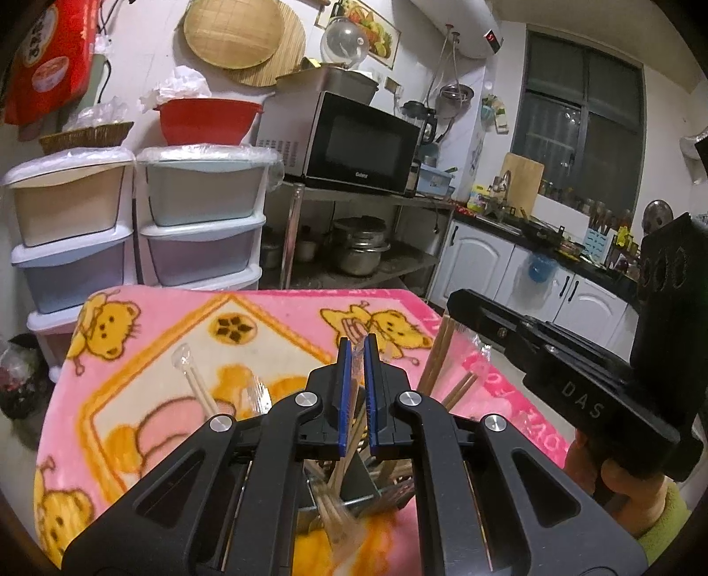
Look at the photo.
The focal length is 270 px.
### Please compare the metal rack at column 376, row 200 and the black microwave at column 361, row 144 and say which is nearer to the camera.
The black microwave

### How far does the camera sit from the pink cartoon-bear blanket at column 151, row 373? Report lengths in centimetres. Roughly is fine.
About 31 cm

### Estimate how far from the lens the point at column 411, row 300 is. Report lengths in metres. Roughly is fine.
About 0.71 m

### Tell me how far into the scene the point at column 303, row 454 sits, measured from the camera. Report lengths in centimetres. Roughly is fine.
About 7 cm

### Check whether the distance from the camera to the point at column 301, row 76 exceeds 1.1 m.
No

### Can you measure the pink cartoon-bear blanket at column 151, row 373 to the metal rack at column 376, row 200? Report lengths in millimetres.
About 860 mm

